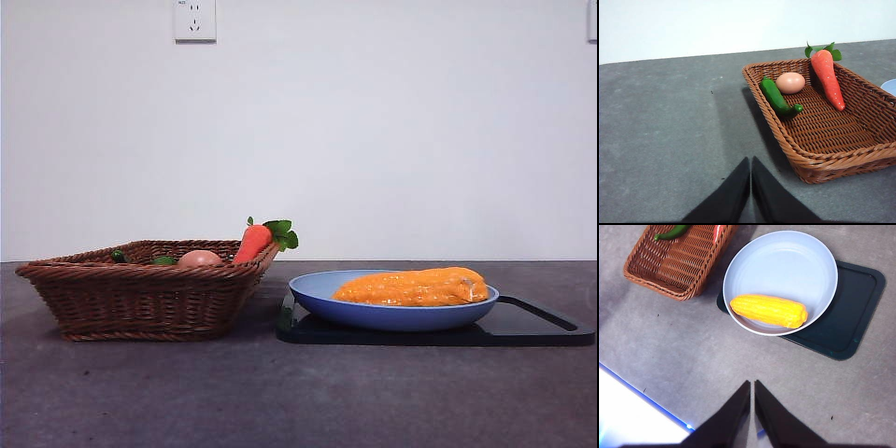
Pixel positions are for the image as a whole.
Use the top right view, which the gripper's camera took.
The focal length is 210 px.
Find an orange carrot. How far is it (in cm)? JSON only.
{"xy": [828, 76], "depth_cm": 39.8}
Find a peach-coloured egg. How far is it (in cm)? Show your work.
Location: (789, 82)
Opposite edges: (785, 72), (796, 92)
Apparent size = √((796 − 785)² + (92 − 72)²) = 23 px
Actual size ≈ 4.6 cm
Depth = focal length × actual size ÷ apparent size = 210 × 4.6 ÷ 23 = 42.0 cm
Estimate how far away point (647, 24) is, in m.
0.642
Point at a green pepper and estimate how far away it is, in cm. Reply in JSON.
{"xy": [778, 98], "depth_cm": 36.6}
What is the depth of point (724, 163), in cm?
28.9
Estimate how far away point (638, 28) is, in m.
0.641
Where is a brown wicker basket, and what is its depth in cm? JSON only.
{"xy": [840, 135], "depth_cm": 31.5}
